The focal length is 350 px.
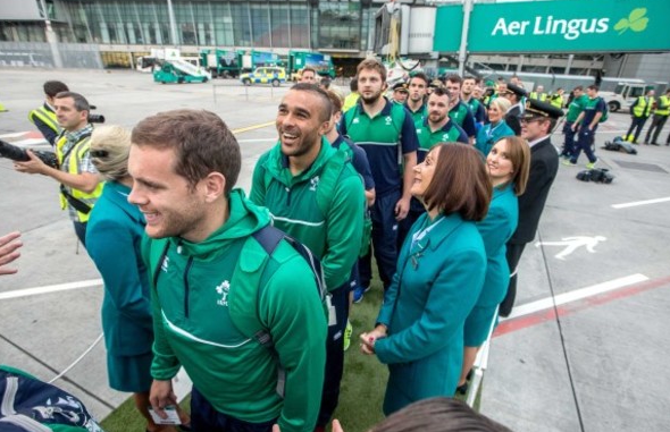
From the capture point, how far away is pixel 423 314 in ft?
5.78

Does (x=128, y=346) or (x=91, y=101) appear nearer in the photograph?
(x=128, y=346)

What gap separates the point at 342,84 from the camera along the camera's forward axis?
42008 millimetres

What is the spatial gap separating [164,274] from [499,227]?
6.53ft

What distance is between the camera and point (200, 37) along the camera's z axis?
60269 mm

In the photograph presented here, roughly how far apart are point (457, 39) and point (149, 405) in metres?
11.7

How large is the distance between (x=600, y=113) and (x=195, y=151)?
445 inches

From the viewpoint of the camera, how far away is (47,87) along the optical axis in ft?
16.6

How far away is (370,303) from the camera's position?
158 inches

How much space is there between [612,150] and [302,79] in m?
12.0

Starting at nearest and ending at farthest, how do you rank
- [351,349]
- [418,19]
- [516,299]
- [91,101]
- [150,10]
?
[351,349] < [516,299] < [418,19] < [91,101] < [150,10]

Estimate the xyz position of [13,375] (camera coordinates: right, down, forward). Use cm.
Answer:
(-93, 46, 104)

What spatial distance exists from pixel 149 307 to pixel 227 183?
100cm

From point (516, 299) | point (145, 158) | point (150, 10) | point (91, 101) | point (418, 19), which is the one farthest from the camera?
point (150, 10)

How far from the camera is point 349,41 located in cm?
5782

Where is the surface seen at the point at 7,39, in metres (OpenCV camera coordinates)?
(-55.56, -30.09, 61.95)

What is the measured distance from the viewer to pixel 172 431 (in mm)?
2422

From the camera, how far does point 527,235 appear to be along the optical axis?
3365 mm

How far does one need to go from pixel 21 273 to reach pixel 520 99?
838 cm

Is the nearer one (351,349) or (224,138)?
(224,138)

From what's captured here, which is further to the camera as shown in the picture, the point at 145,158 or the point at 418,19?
the point at 418,19

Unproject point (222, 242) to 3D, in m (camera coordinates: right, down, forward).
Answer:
(-0.42, 0.10, 1.32)

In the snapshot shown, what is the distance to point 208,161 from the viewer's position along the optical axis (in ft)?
4.24
